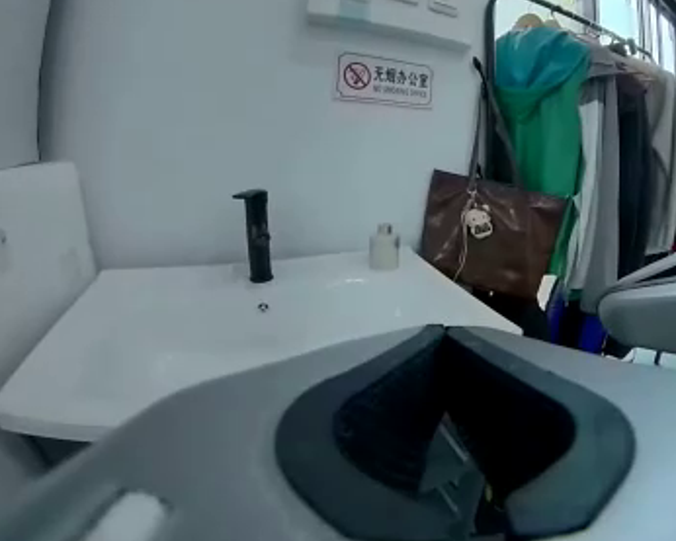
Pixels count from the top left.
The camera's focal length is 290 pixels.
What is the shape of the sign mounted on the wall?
The sign is a horizontally oriented rectangle.
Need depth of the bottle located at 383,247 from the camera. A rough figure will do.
About 62 centimeters
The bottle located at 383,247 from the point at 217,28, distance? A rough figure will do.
About 58 centimeters
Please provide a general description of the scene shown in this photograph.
The photograph shows an indoor washing area with a white basin and a black faucet set against a pale wall bearing a sign. To the right, a brown bag and several garments hang from a rack. Part of a grey device with a dark, angular opening occupies the foreground.
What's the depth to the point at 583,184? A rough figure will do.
About 51 centimeters
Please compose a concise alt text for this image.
A robot-mounted camera view of a white sink with a black faucet, beside a brown bag and a rack of hanging clothes.
